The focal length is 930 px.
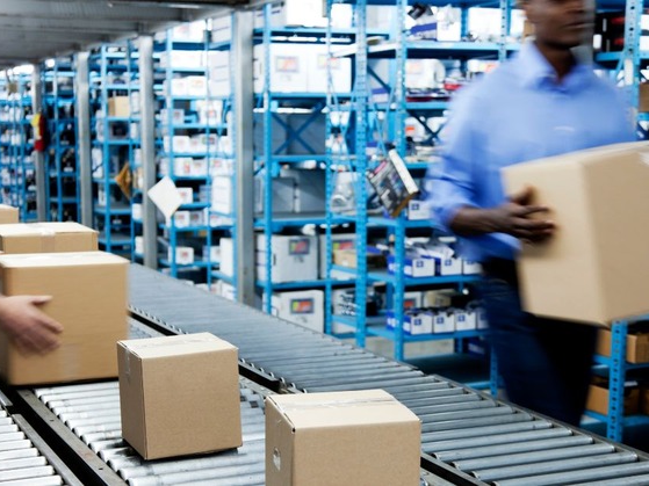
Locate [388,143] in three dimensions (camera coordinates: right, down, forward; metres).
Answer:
(0.44, -0.69, 6.41)

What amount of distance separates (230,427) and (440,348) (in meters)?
6.79

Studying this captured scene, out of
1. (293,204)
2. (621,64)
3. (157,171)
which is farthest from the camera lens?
(157,171)

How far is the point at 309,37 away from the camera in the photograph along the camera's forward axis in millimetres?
8376

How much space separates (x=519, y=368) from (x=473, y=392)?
281 millimetres

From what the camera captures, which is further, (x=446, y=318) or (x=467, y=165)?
(x=446, y=318)

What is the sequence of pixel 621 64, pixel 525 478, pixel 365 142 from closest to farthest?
pixel 525 478 < pixel 621 64 < pixel 365 142

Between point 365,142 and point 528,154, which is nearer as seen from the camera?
point 528,154

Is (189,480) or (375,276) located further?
(375,276)

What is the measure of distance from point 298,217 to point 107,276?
5094 mm

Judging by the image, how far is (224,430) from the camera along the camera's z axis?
220cm

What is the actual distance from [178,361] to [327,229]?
17.2 feet

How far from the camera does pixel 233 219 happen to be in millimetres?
7905

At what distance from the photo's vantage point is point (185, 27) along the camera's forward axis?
9.44 metres

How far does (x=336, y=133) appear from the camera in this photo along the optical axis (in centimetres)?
844

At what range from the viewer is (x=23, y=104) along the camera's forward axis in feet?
45.0

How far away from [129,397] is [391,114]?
4.82 meters

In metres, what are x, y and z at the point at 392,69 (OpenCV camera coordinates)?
(0.50, -1.28, 6.84)

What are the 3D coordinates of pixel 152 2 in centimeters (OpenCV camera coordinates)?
(-106, -149, 571)

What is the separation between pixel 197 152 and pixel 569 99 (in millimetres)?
7543

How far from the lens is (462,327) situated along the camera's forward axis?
663 cm

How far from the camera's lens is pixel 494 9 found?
23.9ft

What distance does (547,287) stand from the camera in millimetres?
2068
